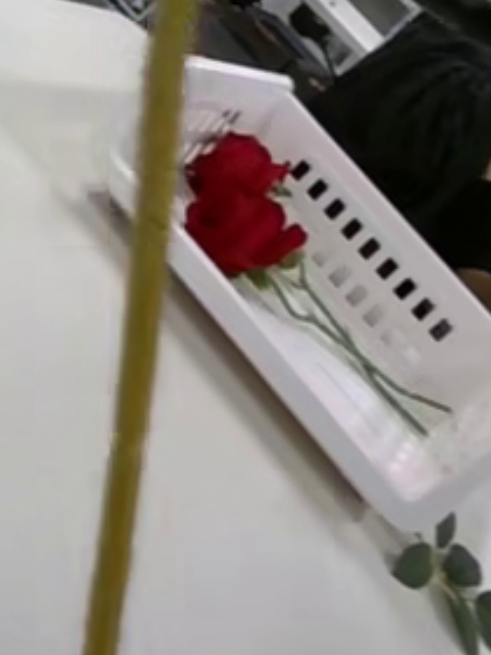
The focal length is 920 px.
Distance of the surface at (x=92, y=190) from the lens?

67.9 centimeters.

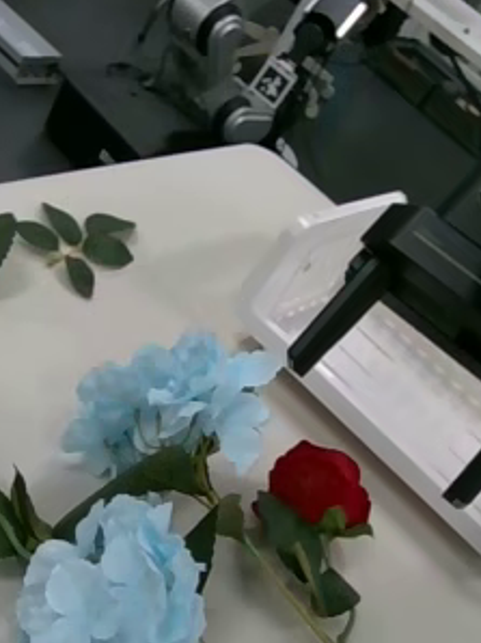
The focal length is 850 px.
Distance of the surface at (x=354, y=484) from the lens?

60.0 centimeters.

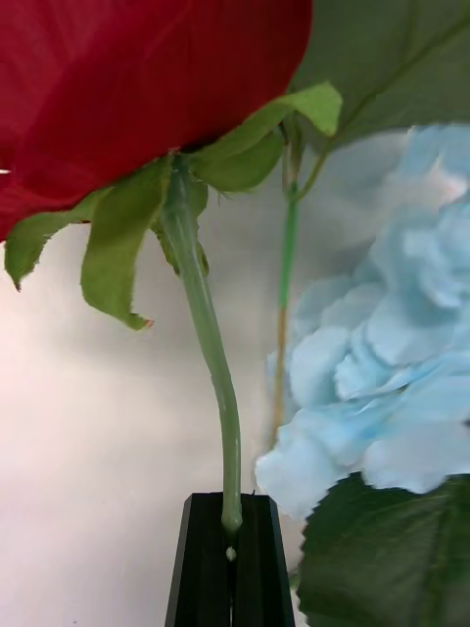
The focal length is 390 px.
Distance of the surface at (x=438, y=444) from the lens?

13.1 centimeters.

